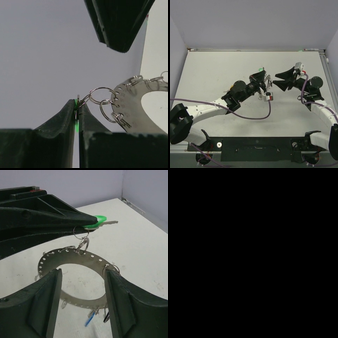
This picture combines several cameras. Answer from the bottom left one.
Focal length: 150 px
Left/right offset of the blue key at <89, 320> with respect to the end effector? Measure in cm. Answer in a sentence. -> Relative to the jaws, the side-to-side position of the blue key at <89, 320> is 1.2 centimeters right.
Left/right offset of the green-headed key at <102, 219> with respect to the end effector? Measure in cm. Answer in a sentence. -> Relative to the jaws, the side-to-side position of the green-headed key at <102, 219> is 2.4 centimeters right.
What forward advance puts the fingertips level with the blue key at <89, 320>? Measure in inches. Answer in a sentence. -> The axial distance from the jaws to the blue key at <89, 320> is 1.3 inches.
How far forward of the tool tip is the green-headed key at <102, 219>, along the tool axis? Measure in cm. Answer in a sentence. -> Only counting the approach direction, the green-headed key at <102, 219> is forward of the fingertip plane by 7.7 centimeters.
